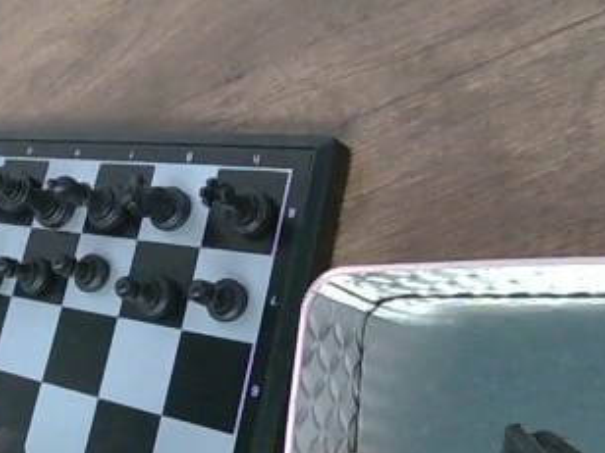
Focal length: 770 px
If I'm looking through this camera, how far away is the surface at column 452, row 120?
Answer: ~27.4 centimeters
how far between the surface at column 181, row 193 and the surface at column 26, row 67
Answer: ~15.8 centimeters
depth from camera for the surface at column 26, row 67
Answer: ~39.5 centimeters
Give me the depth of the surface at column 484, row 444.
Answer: ~23.7 centimeters
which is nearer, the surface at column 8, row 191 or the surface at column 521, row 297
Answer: the surface at column 521, row 297
